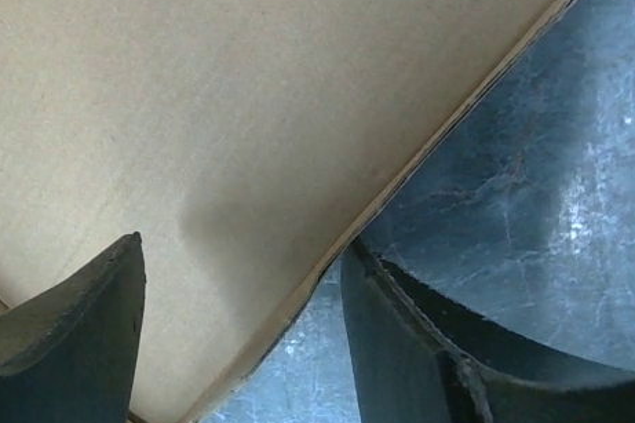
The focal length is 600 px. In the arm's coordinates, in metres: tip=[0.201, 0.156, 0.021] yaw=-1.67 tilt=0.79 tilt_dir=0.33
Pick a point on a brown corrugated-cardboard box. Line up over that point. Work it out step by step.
Brown corrugated-cardboard box: at (62, 47)
Going straight down, the gripper lands at: (261, 232)
Gap right in the picture: about -0.060 m
Gap up in the picture: about 0.049 m
Picture right, in the arm's axes = (cos(yaw), sin(yaw)) = (cos(-1.67), sin(-1.67)) = (-0.099, -0.995)
Picture up, in the arm's axes = (-sin(yaw), cos(yaw)) = (0.995, -0.099)
Move = gap right * picture right + gap up * picture up = -0.060 * (-0.099, -0.995) + 0.049 * (0.995, -0.099) = (0.055, 0.055) m
New position = tip + move = (0.201, 0.156) + (0.055, 0.055) = (0.256, 0.211) m
Distance to move = sqrt(0.055^2 + 0.055^2) = 0.078 m
Lined up already (within 0.02 m)? 0.078 >= 0.02, so no
